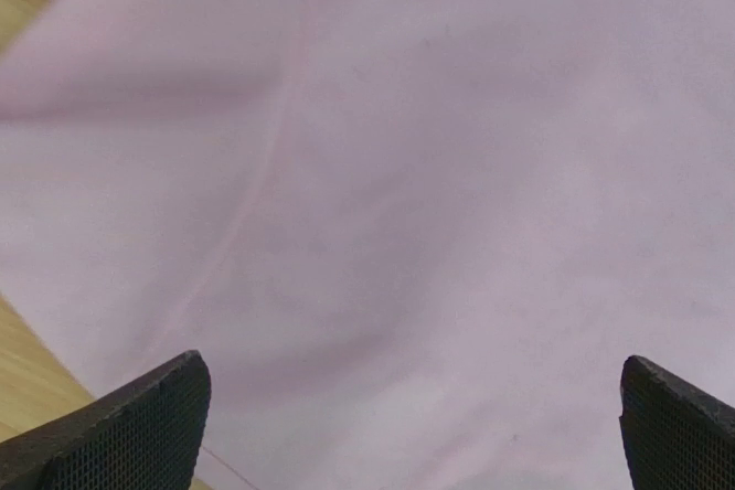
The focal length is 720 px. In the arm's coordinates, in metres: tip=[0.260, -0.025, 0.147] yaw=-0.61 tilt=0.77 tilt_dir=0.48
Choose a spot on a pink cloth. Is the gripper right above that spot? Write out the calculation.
Pink cloth: pixel (562, 155)
Going straight down, the gripper lands at: (262, 253)
Error right in the picture ≈ 0.136 m
Error up in the picture ≈ 0.036 m
Picture right, in the arm's axes = (cos(yaw), sin(yaw)) = (cos(-0.61), sin(-0.61)) = (0.820, -0.573)
Picture up, in the arm's axes = (-sin(yaw), cos(yaw)) = (0.573, 0.820)
Move = error right × picture right + error up × picture up = 0.136 × (0.820, -0.573) + 0.036 × (0.573, 0.820) = (0.132, -0.048) m
New position = tip + move = (0.260, -0.025) + (0.132, -0.048) = (0.392, -0.073) m
Distance to move = √(0.132² + (-0.048)²) = 0.140 m
Lined up (within 0.02 m)? 0.140 ≥ 0.02, so no
